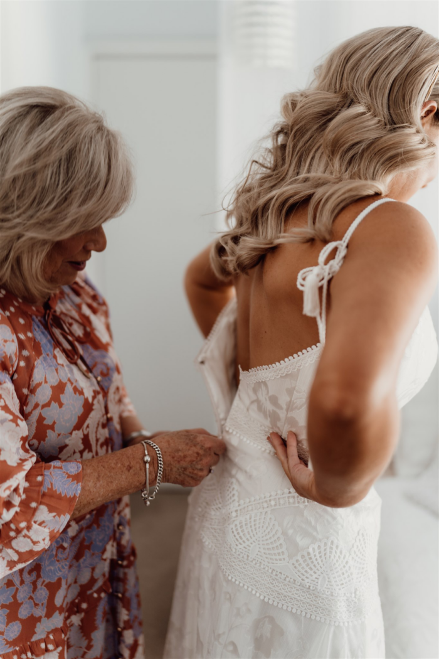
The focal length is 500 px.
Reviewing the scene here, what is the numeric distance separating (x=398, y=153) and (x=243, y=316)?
375 millimetres

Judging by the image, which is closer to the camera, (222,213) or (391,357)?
(391,357)

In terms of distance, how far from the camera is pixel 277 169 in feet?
2.73

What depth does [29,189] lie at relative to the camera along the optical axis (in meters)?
0.78

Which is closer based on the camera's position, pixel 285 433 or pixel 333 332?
pixel 333 332

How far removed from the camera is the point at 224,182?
190cm

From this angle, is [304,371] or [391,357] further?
[304,371]

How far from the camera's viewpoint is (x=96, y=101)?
2.64 meters

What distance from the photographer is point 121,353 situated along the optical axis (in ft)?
9.27

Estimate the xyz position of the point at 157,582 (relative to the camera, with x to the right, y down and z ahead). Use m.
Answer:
(-0.24, 0.95, 1.90)

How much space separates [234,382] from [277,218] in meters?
0.41

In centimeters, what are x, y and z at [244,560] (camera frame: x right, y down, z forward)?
(4, 37, 80)

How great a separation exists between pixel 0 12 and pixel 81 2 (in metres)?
1.21

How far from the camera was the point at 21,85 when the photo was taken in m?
1.70

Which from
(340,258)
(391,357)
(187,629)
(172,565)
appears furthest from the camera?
(172,565)

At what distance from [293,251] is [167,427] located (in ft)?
7.39

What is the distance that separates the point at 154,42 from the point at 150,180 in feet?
2.23

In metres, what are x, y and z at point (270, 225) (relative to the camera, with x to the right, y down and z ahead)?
(0.08, -0.16, 0.76)

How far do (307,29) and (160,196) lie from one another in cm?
115

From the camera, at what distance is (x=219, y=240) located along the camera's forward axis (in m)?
0.95

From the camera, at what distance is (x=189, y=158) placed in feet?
8.61

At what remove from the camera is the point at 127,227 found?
2.69 meters

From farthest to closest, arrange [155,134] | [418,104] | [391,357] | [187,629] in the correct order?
[155,134], [187,629], [418,104], [391,357]
